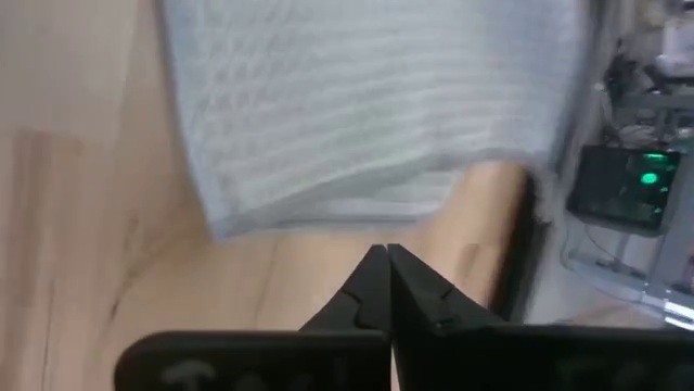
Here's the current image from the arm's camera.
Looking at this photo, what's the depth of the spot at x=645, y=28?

approximately 245 centimeters

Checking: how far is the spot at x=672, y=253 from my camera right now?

approximately 206 centimeters

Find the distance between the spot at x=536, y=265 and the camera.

approximately 24 centimeters

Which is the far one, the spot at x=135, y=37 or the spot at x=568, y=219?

the spot at x=568, y=219

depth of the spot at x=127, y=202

approximately 10 centimeters

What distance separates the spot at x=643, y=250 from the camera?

approximately 224 centimeters

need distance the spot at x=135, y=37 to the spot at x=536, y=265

approximately 25 centimeters

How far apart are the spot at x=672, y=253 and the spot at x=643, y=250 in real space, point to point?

approximately 18 centimeters

